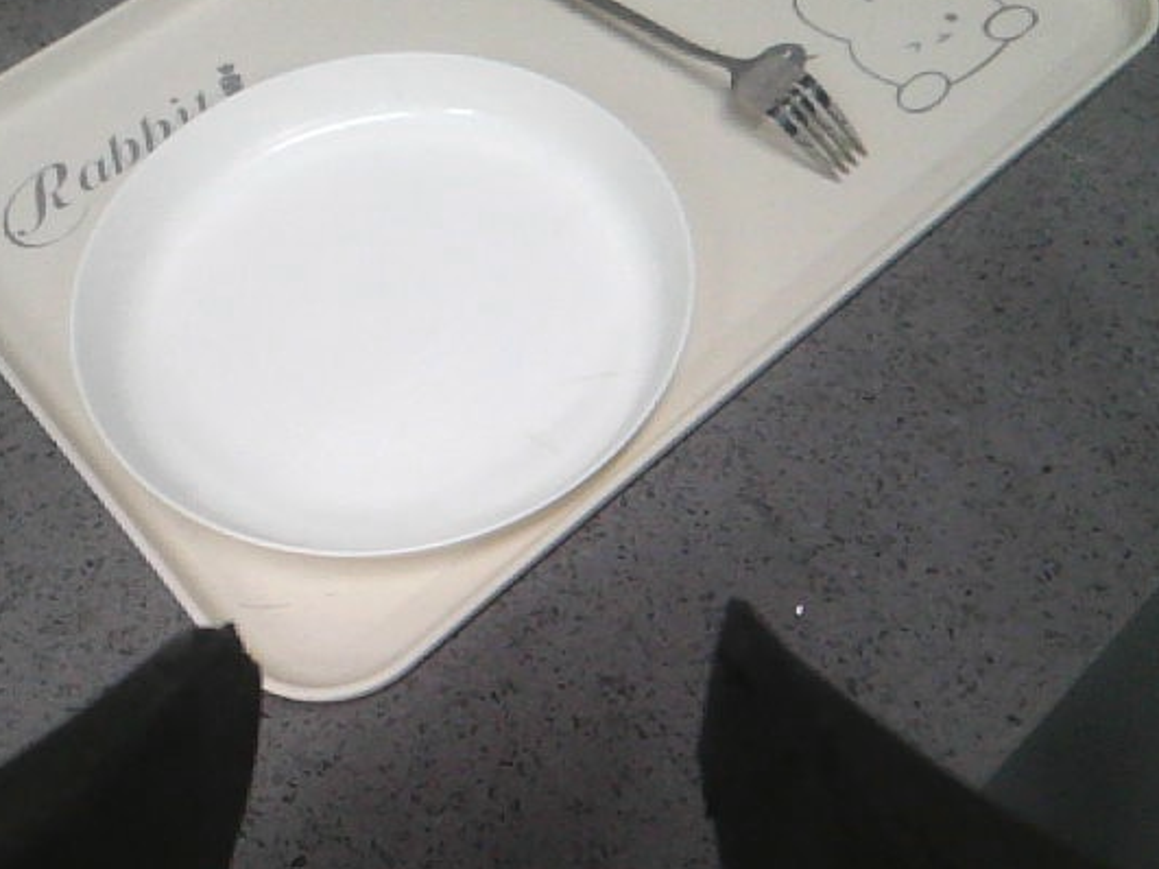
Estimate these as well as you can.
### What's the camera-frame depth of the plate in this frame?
33.4 cm

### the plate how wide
18.4 cm

